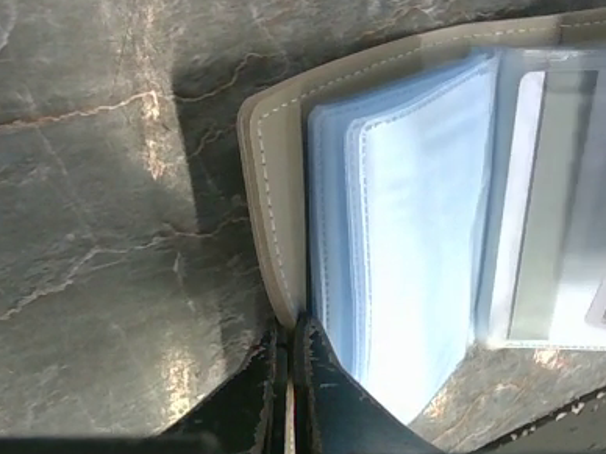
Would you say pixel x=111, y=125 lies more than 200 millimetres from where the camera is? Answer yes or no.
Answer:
no
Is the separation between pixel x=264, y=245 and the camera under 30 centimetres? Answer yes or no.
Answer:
yes
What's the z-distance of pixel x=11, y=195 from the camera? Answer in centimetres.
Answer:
approximately 11.7 centimetres
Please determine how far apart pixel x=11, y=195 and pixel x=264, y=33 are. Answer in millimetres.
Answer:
approximately 61 millimetres
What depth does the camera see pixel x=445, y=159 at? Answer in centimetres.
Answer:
approximately 14.6 centimetres
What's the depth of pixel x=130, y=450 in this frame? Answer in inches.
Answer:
approximately 1.3 inches
